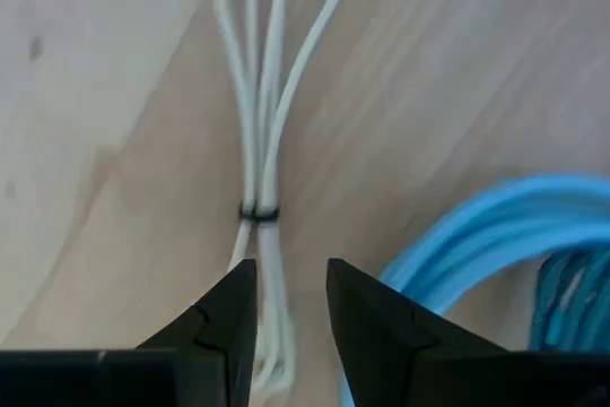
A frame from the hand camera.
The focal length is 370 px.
Question: In the left-right direction, how far is the light blue coil from the fingers, in cm?
Answer: 7.9 cm to the right

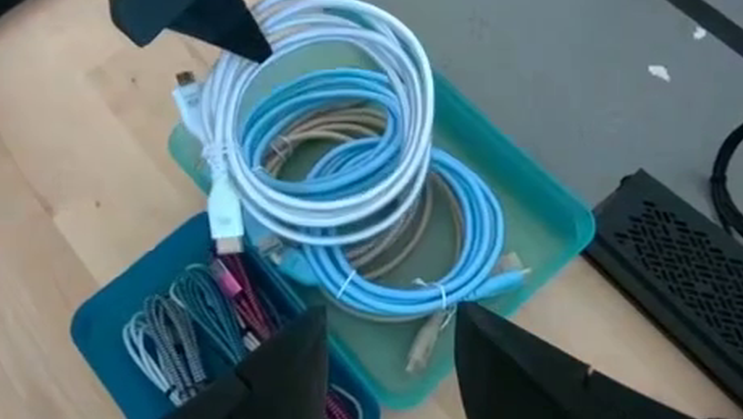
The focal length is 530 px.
Question: In the left-right direction, how far is the blue bin @ 104,313 from the fingers, in cm?
Answer: 17.3 cm to the left

